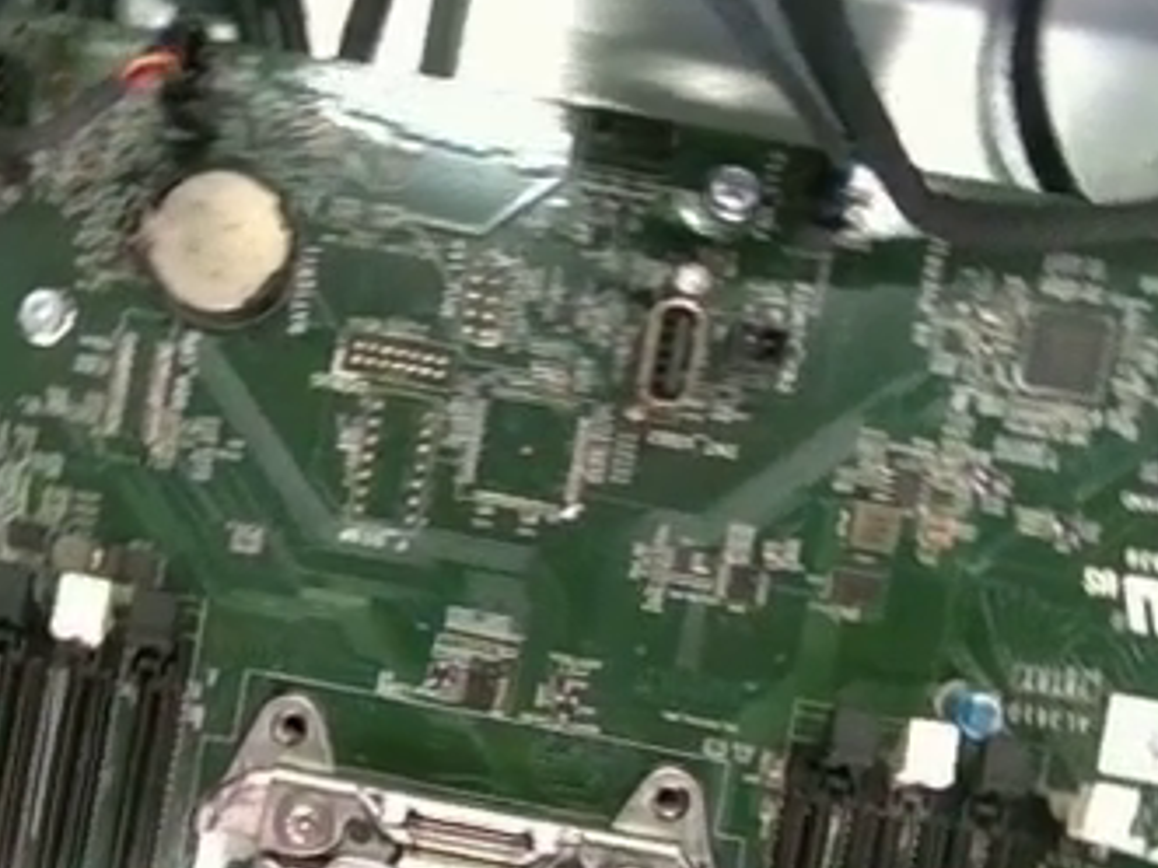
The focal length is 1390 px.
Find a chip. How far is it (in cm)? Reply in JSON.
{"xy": [1072, 341], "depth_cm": 19.9}
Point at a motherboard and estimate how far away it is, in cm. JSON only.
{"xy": [890, 708], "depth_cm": 20.0}
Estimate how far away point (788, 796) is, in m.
0.198
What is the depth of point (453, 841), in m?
0.196
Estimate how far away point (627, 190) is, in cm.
20.0
